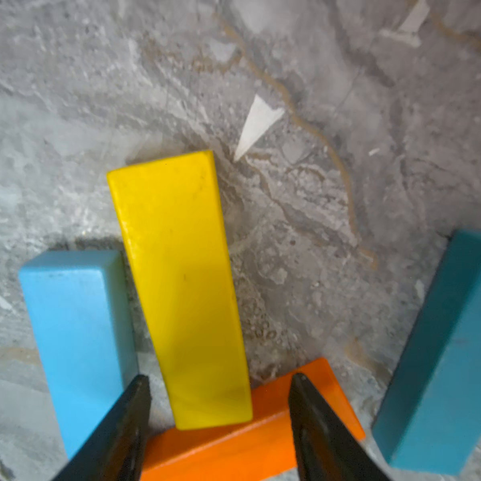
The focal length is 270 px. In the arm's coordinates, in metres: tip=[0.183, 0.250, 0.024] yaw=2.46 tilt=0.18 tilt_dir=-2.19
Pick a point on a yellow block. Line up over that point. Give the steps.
Yellow block: at (181, 283)
Where the gripper would land: (224, 390)
Gap right in the picture ≈ -0.013 m
Gap up in the picture ≈ 0.040 m
Picture right, in the arm's axes = (cos(yaw), sin(yaw)) = (cos(2.46), sin(2.46)) = (-0.777, 0.630)
Picture up, in the arm's axes = (-sin(yaw), cos(yaw)) = (-0.630, -0.777)
Move = gap right × picture right + gap up × picture up = -0.013 × (-0.777, 0.630) + 0.040 × (-0.630, -0.777) = (-0.015, -0.039) m
Goal = tip + move = (0.183, 0.250) + (-0.015, -0.039) = (0.168, 0.211) m
Length of the move = √((-0.015)² + (-0.039)²) = 0.042 m
Already lined up (within 0.02 m)? 0.042 ≥ 0.02, so no
